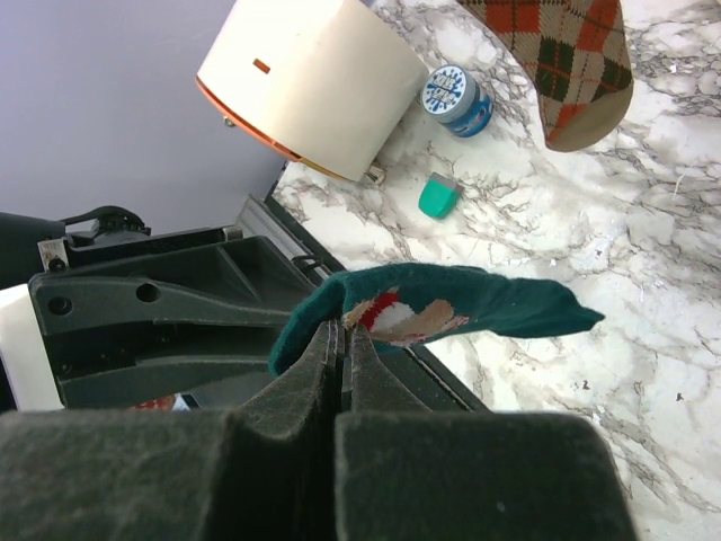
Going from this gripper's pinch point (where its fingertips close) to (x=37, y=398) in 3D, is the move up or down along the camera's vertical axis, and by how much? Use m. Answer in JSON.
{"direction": "down", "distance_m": 0.031}

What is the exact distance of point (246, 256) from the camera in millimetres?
215

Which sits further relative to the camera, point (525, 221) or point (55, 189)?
point (55, 189)

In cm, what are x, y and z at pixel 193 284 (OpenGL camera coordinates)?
(-7.7, -0.5, -19.9)

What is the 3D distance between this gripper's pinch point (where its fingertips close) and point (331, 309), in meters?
0.01

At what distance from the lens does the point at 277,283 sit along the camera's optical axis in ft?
0.65

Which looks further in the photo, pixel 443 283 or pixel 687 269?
pixel 687 269

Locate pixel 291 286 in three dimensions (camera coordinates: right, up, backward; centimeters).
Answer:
(-3.2, -0.6, -19.6)

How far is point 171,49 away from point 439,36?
0.38 meters

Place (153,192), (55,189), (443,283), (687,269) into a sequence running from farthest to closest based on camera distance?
(153,192)
(55,189)
(687,269)
(443,283)

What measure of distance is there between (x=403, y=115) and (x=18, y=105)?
50.1 cm

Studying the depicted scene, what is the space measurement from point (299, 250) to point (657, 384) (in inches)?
20.88

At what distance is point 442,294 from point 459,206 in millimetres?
408

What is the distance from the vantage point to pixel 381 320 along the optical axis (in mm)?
164

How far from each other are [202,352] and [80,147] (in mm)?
583

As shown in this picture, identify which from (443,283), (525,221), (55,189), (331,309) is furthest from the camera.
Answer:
(55,189)

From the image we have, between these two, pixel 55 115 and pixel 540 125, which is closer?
pixel 540 125

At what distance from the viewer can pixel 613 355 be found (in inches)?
17.23

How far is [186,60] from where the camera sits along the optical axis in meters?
0.64

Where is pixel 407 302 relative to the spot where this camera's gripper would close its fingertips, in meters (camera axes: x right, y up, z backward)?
(0.022, 0.009, -0.019)

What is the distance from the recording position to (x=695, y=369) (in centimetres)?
39.6

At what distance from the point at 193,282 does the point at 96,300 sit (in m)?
0.04

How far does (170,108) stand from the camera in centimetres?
66.0

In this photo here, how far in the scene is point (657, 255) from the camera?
0.42 metres

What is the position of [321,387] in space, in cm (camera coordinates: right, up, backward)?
(-0.8, -2.3, -8.8)

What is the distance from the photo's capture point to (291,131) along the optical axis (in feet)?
1.58

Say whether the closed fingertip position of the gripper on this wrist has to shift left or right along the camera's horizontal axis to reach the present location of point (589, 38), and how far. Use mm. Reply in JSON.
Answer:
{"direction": "right", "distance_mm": 145}
